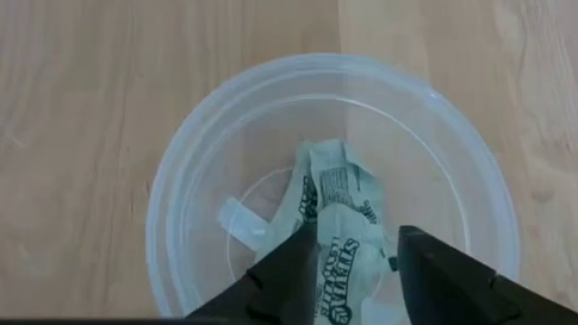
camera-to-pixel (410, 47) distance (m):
0.20
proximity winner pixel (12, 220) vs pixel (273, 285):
pixel (273, 285)
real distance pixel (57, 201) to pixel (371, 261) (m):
0.12
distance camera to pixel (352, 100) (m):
0.13
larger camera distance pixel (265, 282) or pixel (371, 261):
pixel (371, 261)
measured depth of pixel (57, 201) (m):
0.15
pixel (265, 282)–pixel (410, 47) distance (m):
0.16
